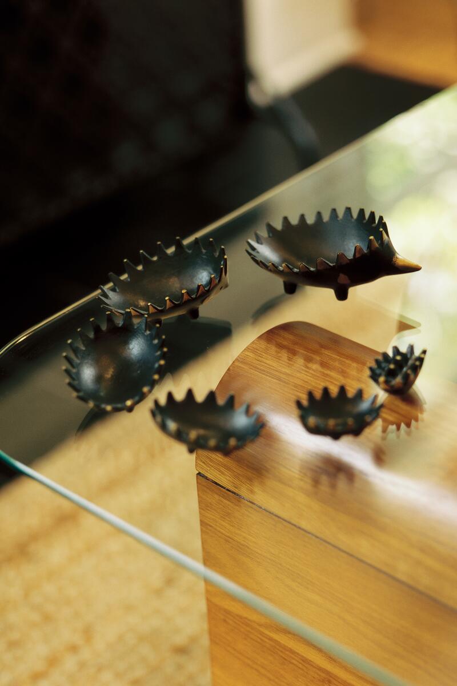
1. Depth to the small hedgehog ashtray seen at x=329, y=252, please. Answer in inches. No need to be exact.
30 in
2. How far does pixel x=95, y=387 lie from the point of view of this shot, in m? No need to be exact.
0.69 m
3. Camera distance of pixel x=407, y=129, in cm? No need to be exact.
98 cm
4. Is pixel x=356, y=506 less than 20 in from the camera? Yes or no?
no
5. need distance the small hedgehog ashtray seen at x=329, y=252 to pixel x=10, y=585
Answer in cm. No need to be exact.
39 cm
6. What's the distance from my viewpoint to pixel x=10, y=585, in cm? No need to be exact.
95 cm
